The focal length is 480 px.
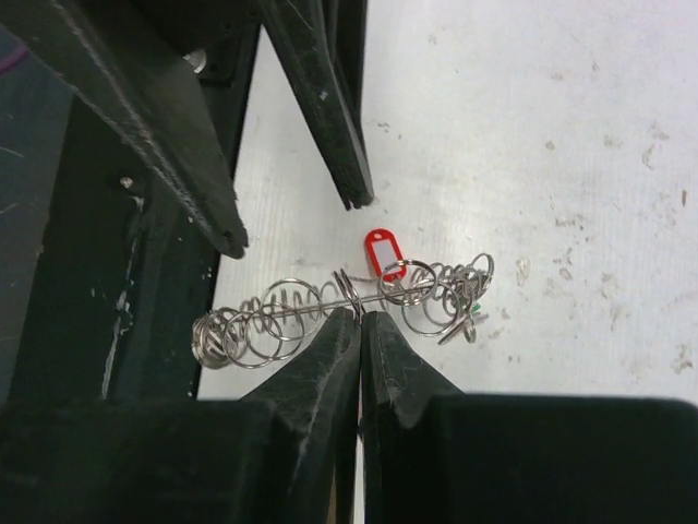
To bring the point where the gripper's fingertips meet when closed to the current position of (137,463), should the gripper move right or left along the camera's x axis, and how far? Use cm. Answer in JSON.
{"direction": "left", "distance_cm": 1.8}

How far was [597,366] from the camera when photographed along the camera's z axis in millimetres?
338

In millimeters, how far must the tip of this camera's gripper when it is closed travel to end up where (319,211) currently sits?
222

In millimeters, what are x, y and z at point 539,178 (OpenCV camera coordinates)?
(147, -64, 358)

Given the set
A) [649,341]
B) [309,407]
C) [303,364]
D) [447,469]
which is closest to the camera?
[447,469]

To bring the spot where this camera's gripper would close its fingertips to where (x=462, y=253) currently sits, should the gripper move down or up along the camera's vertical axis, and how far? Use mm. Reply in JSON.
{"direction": "up", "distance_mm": 24}

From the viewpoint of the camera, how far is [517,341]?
1.124 feet

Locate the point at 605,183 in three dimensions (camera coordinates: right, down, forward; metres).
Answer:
(0.198, -0.060, 0.355)

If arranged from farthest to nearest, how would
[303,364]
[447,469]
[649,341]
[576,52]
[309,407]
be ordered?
[576,52] > [649,341] > [303,364] > [309,407] > [447,469]

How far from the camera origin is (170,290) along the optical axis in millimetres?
359

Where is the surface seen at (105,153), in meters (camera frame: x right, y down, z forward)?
(-0.189, -0.084, 0.373)

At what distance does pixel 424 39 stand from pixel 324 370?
0.353 meters

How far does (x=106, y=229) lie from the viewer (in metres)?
0.366

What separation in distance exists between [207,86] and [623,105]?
33.0 cm

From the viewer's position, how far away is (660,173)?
0.354 metres

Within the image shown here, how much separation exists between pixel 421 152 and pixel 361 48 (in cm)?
22.4

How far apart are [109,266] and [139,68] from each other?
0.919 ft

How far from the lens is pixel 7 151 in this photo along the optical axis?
14.96 inches

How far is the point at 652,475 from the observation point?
0.030 m

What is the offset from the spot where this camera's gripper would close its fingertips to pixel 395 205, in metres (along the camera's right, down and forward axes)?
(0.032, -0.061, 0.211)

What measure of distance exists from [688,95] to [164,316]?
442 mm

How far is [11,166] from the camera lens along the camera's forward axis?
1.240 ft

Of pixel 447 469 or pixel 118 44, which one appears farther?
pixel 118 44

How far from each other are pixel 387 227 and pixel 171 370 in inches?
7.52

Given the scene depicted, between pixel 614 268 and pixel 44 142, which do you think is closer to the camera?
pixel 614 268

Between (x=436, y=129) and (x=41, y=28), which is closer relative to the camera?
(x=41, y=28)

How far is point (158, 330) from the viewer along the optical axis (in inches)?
14.01
